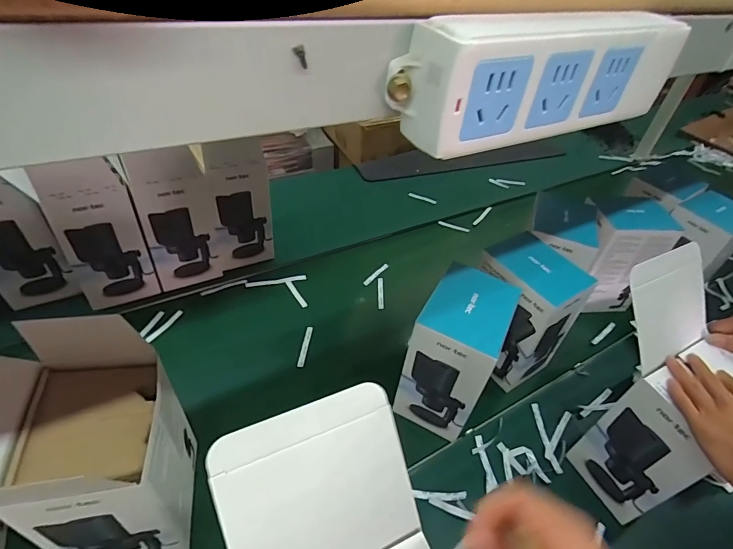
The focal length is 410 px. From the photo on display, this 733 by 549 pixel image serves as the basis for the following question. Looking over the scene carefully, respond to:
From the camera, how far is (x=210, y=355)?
0.775 metres

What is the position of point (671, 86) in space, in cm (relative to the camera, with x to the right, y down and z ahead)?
(101.3, -62.6, 133.1)

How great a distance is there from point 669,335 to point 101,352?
0.680 meters

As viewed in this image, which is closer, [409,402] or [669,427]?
[669,427]

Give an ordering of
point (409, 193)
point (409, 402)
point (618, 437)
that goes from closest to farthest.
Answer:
point (618, 437) → point (409, 402) → point (409, 193)

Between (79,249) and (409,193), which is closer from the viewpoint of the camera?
(79,249)

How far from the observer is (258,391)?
753mm

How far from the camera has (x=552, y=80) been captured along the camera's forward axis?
0.624 feet

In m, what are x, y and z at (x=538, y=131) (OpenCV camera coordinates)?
(0.088, -0.073, 0.208)

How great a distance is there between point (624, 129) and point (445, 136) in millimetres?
1738

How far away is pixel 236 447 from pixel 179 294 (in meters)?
0.620

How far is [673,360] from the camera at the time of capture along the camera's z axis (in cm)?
51.2

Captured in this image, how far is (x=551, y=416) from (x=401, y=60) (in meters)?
0.695

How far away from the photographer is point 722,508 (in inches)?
21.65

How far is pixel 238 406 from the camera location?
2.428ft

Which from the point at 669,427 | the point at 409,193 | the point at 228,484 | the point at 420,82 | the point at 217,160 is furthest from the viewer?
the point at 409,193

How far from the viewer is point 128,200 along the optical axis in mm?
705

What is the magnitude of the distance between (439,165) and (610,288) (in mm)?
776

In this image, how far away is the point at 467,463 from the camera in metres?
0.639

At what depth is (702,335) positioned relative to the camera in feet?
1.801

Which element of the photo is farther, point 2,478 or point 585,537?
point 2,478

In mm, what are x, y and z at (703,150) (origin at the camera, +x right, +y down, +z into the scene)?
(1353, -496, 1596)

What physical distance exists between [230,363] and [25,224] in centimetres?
39.5
